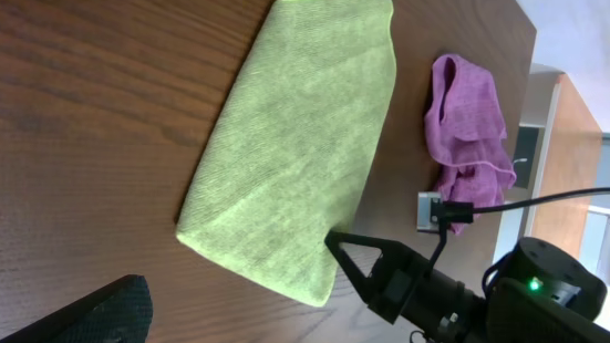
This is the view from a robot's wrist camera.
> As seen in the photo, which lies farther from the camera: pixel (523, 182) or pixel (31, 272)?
pixel (523, 182)
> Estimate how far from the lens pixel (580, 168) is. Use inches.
61.3 in
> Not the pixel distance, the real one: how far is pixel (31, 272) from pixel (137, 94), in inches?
4.9 in
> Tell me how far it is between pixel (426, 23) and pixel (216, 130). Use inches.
13.6 in
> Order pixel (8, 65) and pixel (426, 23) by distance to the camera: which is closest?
pixel (8, 65)
